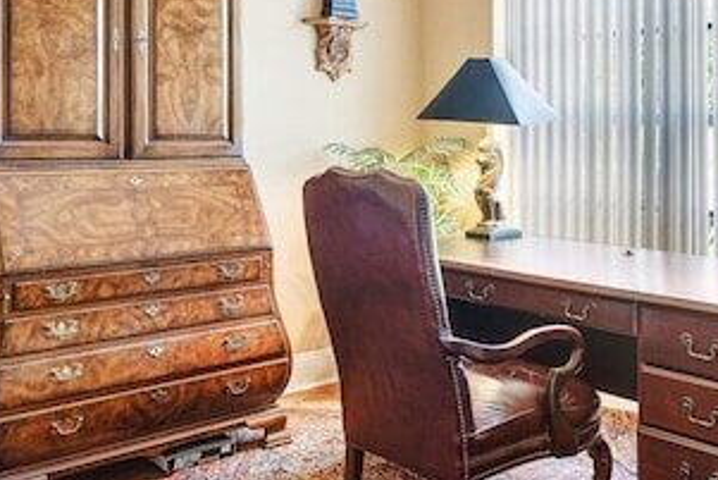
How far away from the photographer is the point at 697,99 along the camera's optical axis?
10.2 ft

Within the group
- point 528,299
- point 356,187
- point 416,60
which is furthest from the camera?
point 416,60

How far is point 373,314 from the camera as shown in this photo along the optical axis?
2.10 metres

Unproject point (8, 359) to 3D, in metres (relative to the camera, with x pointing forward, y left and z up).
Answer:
(2.65, 1.07, -0.35)

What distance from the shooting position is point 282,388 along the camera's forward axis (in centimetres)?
320

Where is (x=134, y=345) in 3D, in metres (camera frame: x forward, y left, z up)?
(2.86, 0.75, -0.34)

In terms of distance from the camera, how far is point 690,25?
10.1 ft

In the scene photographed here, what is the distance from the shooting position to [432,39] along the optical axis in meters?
4.29

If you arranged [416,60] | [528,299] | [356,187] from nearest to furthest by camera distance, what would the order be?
[356,187] < [528,299] < [416,60]

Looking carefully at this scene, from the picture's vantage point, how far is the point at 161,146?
10.0 ft

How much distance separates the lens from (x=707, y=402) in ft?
6.56

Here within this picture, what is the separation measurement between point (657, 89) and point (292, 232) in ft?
5.98

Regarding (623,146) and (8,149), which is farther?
(623,146)

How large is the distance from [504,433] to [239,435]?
4.44ft

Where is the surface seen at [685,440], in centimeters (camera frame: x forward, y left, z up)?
(207, -85, -51)

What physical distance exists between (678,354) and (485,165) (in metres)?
1.37

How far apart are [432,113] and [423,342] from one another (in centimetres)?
129

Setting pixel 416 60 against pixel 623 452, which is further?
pixel 416 60

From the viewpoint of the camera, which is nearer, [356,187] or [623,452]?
[356,187]

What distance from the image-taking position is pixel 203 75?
314 centimetres

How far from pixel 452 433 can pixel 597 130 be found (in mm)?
1987

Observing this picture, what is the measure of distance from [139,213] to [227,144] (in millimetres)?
489

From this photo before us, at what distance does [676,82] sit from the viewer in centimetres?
316
